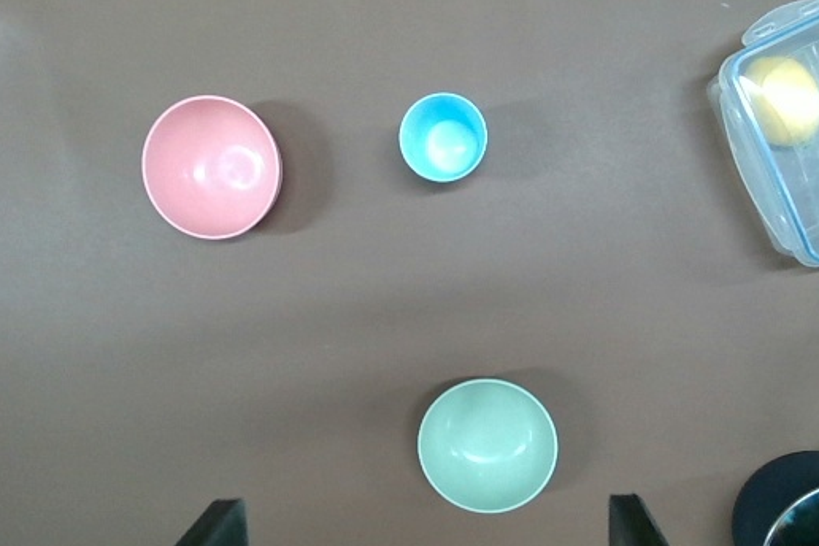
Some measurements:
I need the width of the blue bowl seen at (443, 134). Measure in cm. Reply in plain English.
The blue bowl seen at (443, 134): about 8.0 centimeters.
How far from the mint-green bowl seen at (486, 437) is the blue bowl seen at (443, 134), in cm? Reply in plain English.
Roughly 30.9 centimeters.
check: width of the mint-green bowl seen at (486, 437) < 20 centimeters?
Yep.
